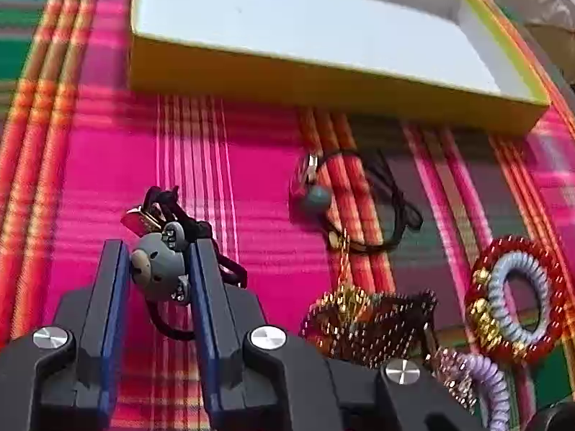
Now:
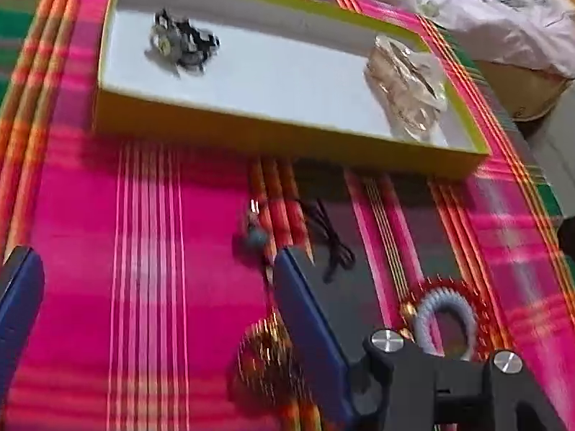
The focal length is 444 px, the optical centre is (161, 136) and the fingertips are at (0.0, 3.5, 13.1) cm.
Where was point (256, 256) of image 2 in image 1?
[316, 220]
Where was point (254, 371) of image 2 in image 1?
[322, 349]
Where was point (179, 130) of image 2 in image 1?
[224, 81]
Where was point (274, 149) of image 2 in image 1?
[325, 102]
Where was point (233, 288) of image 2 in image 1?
[293, 256]
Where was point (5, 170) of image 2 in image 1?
[29, 133]
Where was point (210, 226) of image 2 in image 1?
[263, 186]
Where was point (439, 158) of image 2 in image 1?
[501, 109]
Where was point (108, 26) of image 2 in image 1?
out of view
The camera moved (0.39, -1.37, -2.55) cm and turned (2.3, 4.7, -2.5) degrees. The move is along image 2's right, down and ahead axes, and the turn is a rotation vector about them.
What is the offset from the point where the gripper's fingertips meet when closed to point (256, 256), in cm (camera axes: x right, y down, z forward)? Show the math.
In image 1: (316, 220)
Lens distortion: too large to triangulate
Depth ≈ 21.1 cm
Right of the camera ≈ 4.7 cm
Down from the camera ≈ 5.9 cm
Offset = (right, down, depth) - fingertips = (4.7, 5.9, 21.1) - (0.0, 3.5, 13.1) = (4.7, 2.4, 8.0) cm
Between the fingers? no
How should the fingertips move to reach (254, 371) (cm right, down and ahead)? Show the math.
In image 1: (322, 349)
Lens distortion: too large to triangulate
Depth ≈ 16.4 cm
Right of the camera ≈ 3.9 cm
Down from the camera ≈ 9.8 cm
Offset = (right, down, depth) - fingertips = (3.9, 9.8, 16.4) - (0.0, 3.5, 13.1) = (3.9, 6.3, 3.3) cm
Between the fingers? no
